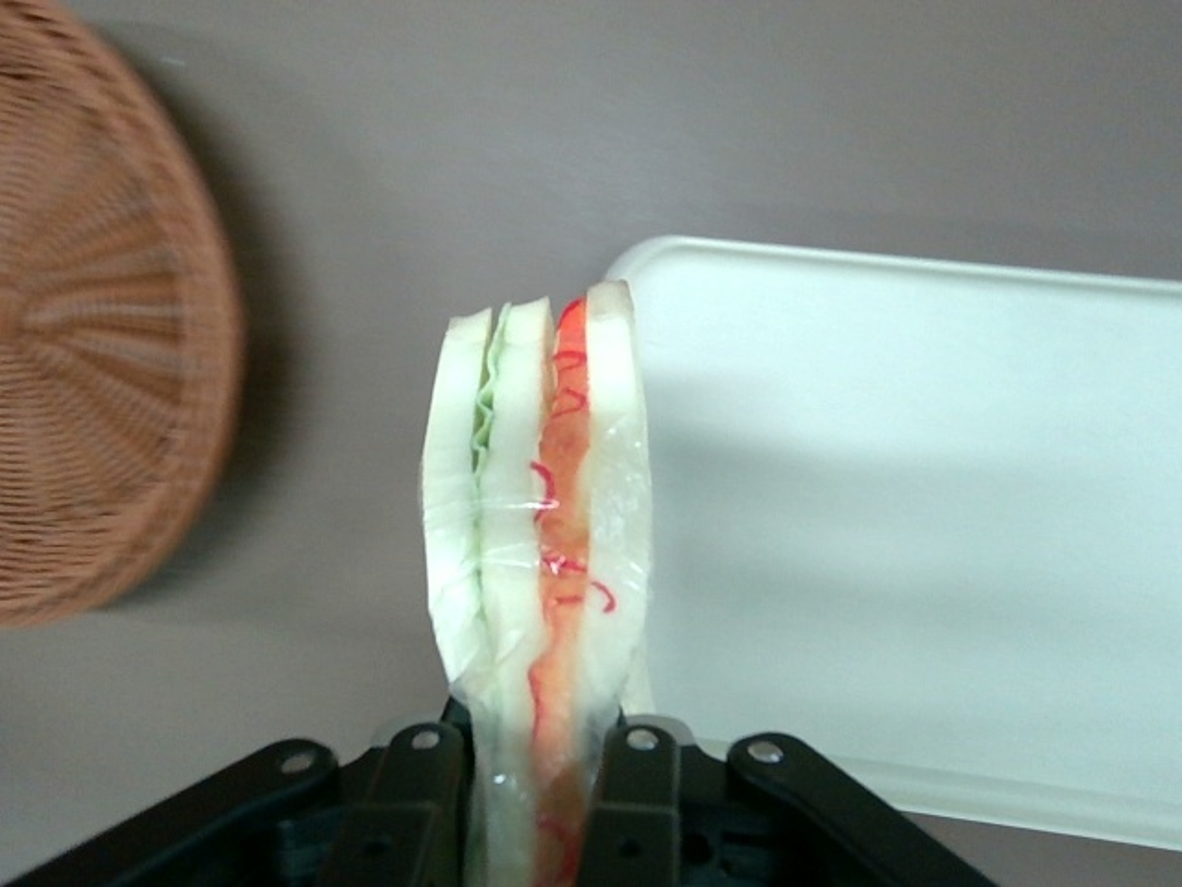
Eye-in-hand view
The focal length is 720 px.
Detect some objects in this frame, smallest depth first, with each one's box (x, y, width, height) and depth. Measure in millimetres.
white plastic tray: [609, 238, 573, 610], 337 mm
brown wicker basket: [0, 0, 244, 625], 344 mm

